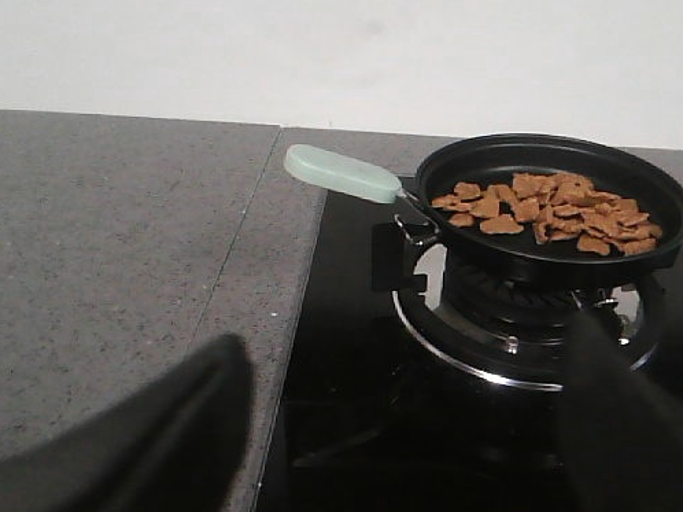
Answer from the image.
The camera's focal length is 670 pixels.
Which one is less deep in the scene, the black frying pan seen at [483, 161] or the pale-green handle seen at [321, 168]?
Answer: The pale-green handle is in front.
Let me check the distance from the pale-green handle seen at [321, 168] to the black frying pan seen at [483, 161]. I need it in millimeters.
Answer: I get 154 millimeters.
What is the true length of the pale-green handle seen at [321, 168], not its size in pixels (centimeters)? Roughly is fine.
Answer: I'd guess 6 centimeters.
